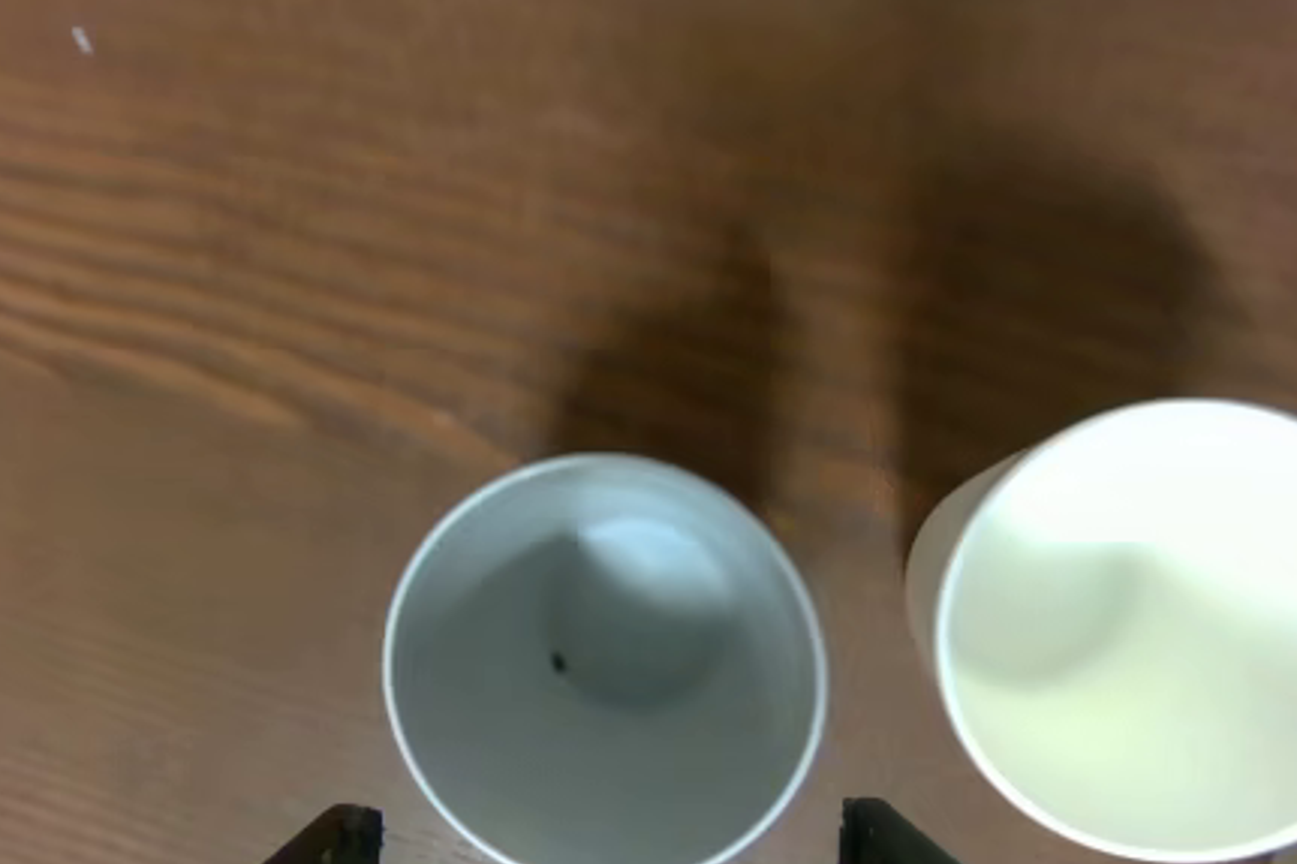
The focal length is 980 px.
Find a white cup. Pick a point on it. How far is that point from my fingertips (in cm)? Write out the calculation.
Where the fingertips would meet: pixel (576, 854), depth ≈ 9.5 cm
White cup: pixel (1175, 576), depth ≈ 22.6 cm
Ahead = object depth - fingertip depth = 22.6 - 9.5 = 13.1 cm
Right of the fingertips ≈ 13.8 cm
Down from the fingertips ≈ -1.8 cm
Total distance = sqrt(ahead^2 + right^2 + down^2) = sqrt(13.1^2 + 13.8^2 + (-1.8)^2) = 19.1 cm
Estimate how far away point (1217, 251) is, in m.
0.23
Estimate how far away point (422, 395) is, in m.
0.26
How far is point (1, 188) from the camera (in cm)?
27.1
